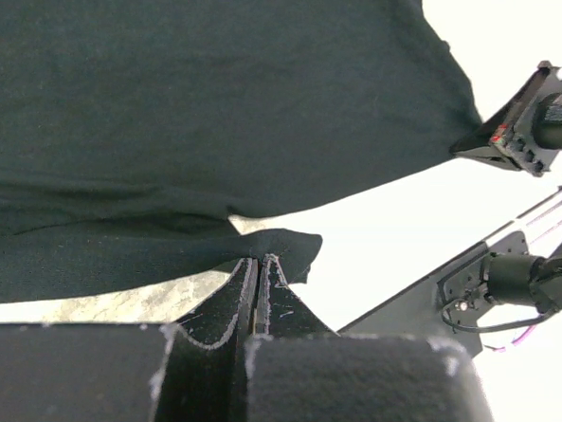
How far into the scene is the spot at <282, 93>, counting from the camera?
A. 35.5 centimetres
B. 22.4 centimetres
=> A.
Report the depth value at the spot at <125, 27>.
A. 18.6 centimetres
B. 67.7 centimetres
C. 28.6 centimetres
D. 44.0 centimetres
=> C.
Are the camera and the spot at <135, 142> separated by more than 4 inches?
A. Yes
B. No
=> A.
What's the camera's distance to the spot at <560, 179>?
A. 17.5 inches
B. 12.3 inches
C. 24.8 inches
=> C.
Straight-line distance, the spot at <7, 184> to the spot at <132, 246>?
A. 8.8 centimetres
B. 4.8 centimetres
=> A.
